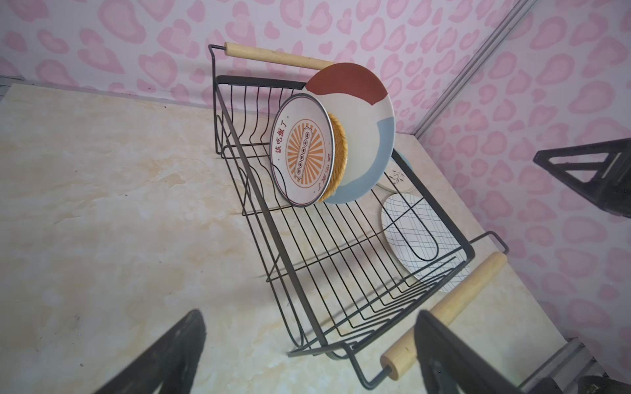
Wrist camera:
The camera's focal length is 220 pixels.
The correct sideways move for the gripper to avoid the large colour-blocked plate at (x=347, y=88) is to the left.
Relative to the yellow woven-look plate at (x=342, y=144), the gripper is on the left.
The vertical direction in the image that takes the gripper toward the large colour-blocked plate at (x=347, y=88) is up.
